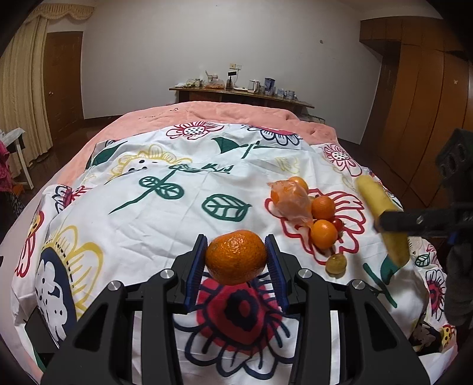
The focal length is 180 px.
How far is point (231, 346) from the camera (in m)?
0.117
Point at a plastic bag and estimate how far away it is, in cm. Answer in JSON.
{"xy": [289, 198], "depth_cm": 23.5}
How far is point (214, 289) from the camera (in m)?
0.145
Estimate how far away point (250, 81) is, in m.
2.244
